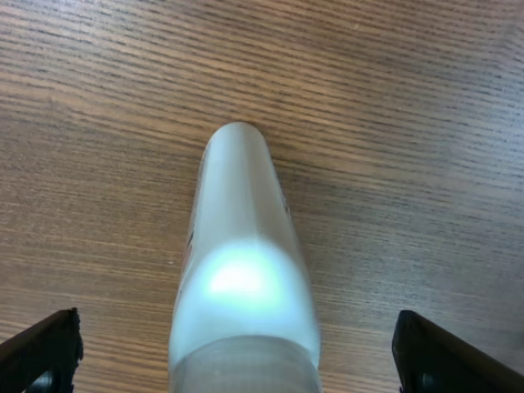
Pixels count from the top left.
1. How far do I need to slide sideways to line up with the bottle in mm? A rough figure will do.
2 right
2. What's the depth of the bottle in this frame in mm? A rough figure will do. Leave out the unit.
64
